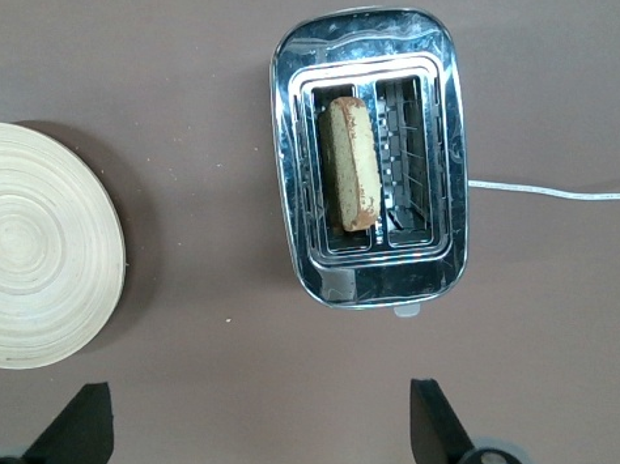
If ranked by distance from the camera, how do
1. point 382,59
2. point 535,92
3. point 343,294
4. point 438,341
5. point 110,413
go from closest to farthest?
point 110,413 → point 382,59 → point 343,294 → point 535,92 → point 438,341

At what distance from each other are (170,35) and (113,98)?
10.1cm

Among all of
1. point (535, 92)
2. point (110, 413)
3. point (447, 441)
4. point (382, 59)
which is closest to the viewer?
point (447, 441)

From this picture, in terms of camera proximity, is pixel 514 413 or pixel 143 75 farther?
pixel 514 413

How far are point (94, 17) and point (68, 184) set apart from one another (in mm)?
197

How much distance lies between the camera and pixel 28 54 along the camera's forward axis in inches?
22.51

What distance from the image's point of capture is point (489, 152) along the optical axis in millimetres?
582

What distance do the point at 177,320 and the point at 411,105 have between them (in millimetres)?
400

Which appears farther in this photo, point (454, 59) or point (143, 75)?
point (143, 75)

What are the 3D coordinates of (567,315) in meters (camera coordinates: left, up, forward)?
(-0.310, -0.101, 0.624)

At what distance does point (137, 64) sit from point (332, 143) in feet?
0.977

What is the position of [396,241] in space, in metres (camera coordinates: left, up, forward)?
(-0.073, -0.007, 0.432)

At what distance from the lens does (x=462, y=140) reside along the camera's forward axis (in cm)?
40.8

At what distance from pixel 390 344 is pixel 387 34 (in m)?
0.388

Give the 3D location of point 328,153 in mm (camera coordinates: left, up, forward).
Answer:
(-15, 66, 420)

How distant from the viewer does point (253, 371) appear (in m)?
0.653

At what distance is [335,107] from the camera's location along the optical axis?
398 mm

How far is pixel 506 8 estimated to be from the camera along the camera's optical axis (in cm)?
54.5

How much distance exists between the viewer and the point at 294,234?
427 mm

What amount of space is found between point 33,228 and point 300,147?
0.396 meters

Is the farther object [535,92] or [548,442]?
[548,442]

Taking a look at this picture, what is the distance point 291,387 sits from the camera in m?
0.656

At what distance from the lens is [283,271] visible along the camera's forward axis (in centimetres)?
62.2
